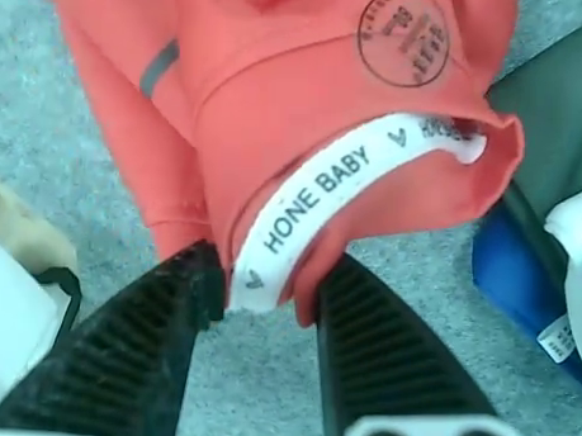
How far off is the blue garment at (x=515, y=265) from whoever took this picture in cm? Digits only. 19
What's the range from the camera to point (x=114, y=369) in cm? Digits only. 9
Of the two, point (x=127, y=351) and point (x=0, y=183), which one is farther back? point (x=0, y=183)
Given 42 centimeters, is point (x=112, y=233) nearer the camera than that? yes
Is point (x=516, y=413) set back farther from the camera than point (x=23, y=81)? yes
